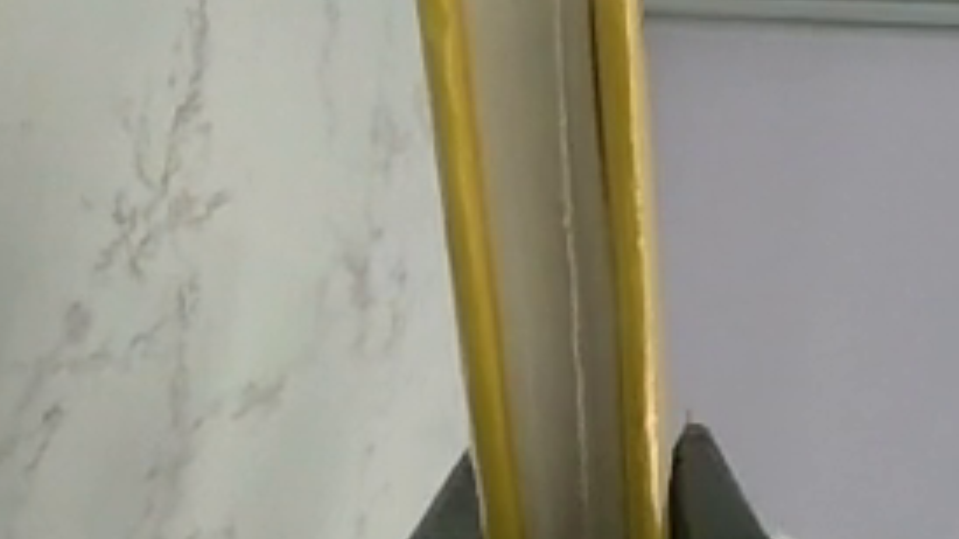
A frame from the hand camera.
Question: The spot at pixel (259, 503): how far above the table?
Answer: It's 0.0 in up.

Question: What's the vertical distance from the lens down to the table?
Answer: It's 11.0 in up.

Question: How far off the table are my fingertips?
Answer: I'd estimate 9.4 in.

